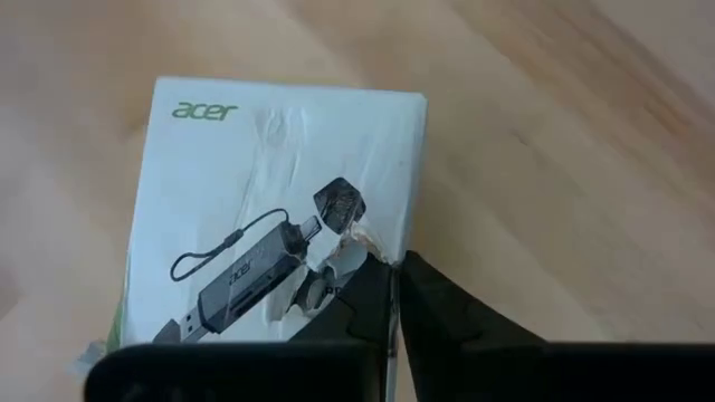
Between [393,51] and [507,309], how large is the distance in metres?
0.137

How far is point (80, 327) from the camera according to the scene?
20.4cm

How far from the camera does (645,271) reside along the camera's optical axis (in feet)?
0.519

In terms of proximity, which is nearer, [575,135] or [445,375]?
[445,375]

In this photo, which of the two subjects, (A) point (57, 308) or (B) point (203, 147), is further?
(A) point (57, 308)

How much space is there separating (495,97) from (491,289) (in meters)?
0.091

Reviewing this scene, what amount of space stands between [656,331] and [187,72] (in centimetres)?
26.4

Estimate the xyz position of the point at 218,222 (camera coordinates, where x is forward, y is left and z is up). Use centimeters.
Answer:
(12.0, 4.7, -0.6)

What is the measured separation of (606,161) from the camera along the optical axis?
0.534ft

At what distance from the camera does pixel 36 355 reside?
20.8 cm

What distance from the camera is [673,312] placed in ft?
0.510

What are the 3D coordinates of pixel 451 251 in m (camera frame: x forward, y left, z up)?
(0.172, -0.043, -0.023)

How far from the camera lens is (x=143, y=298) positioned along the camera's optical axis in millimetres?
121

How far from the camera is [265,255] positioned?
114 millimetres

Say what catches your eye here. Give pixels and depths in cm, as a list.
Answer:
- white printed box (279, 211): 11.6 cm

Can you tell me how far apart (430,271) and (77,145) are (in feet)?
0.745

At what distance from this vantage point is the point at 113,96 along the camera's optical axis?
20.9 centimetres

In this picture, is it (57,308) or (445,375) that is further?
(57,308)
